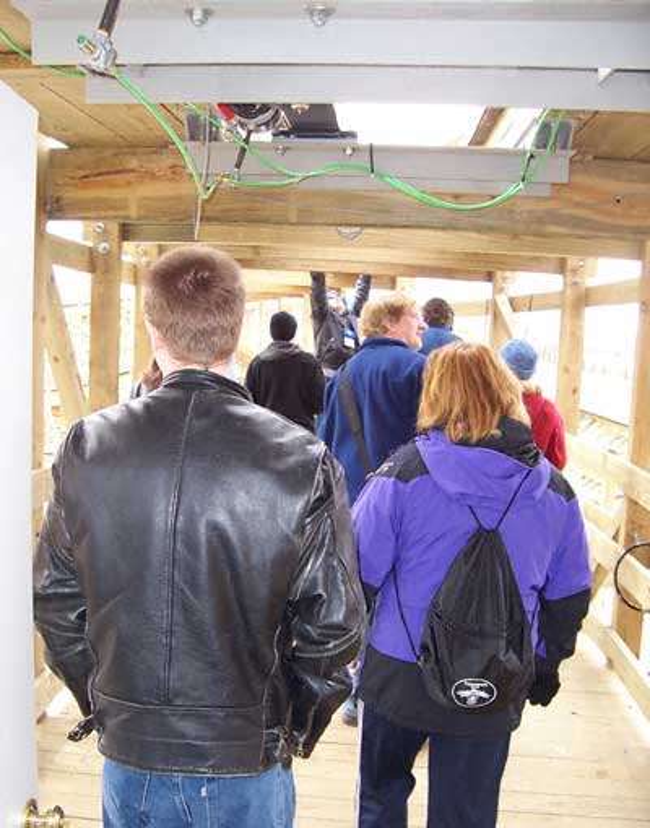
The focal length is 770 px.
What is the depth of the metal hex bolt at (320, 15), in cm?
131.7
